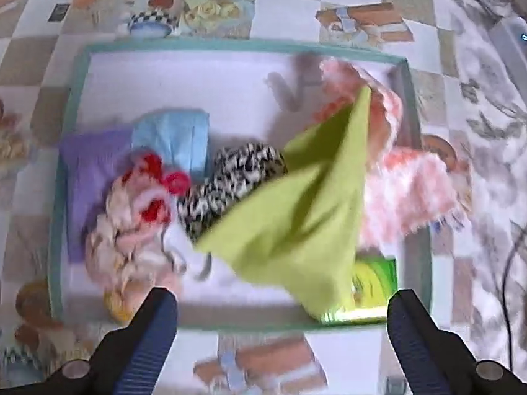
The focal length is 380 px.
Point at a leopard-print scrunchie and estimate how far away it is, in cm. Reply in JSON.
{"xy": [232, 178], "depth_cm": 26.2}
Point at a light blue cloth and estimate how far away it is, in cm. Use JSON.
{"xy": [176, 137], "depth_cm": 28.9}
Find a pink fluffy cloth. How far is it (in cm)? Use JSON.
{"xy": [402, 190], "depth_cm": 29.7}
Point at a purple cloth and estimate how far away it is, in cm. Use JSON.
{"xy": [89, 165], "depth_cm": 26.3}
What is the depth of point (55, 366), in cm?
25.6
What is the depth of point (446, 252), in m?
0.315
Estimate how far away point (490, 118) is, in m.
0.356
